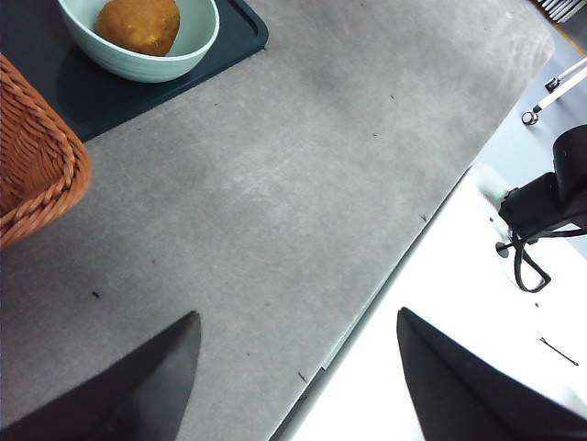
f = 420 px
Q: how do i move the hand so it points straight at the yellowish fruit at x=138, y=26, left/right and up/down
(in centimetres) Use a full sentence.
A: Lining up the fingers on the yellowish fruit at x=138, y=26 means moving them 12.6 centimeters left and 9.9 centimeters up.
Q: please estimate depth for the yellowish fruit at x=138, y=26
(in centimetres) Use a full sentence.
A: The estimated depth of the yellowish fruit at x=138, y=26 from the camera is 32.4 centimeters.
